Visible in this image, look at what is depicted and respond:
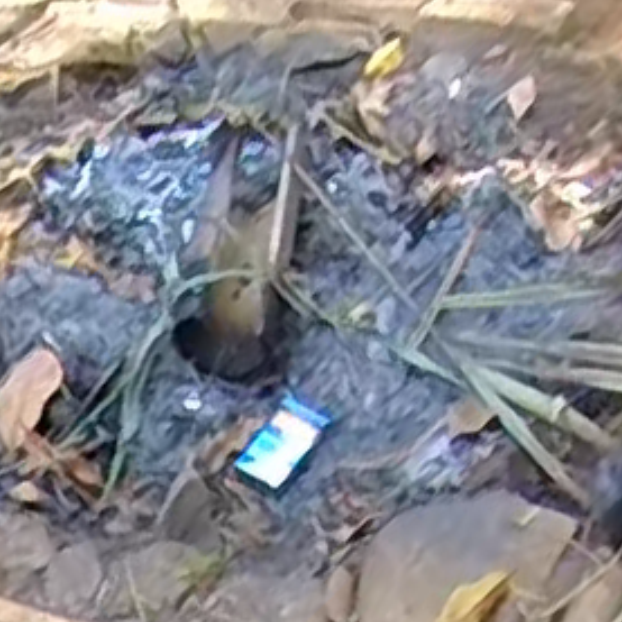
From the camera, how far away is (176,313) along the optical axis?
4.907ft

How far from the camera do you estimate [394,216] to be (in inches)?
67.52

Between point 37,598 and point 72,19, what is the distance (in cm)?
139.6

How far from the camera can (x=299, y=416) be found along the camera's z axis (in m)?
1.455

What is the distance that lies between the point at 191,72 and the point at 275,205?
642mm

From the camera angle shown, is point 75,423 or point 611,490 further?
point 75,423

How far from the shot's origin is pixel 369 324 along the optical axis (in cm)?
151.4

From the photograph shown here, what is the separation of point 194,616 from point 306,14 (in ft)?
4.644

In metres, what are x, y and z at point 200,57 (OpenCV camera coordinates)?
(-0.174, -0.398, 2.239)

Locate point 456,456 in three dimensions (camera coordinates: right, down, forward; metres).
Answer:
(0.142, 0.141, 1.343)

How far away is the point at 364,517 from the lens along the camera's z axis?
51.88 inches

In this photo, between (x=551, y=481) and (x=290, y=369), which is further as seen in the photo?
(x=290, y=369)

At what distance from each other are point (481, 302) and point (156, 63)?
921 millimetres

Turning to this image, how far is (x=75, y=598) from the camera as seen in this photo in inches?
45.45

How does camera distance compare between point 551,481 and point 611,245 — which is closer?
point 551,481

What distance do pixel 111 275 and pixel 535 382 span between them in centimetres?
51.0

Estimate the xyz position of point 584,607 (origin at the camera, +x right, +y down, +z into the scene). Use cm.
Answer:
(21.6, 23.3, 108.1)

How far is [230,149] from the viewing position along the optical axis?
5.769ft

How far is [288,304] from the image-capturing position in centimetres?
151.1

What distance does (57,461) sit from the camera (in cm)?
138.8

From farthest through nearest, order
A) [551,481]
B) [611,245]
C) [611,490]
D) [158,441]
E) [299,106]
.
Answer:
[299,106], [611,245], [158,441], [551,481], [611,490]

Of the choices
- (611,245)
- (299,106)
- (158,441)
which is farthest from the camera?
(299,106)

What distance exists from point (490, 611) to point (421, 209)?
751mm
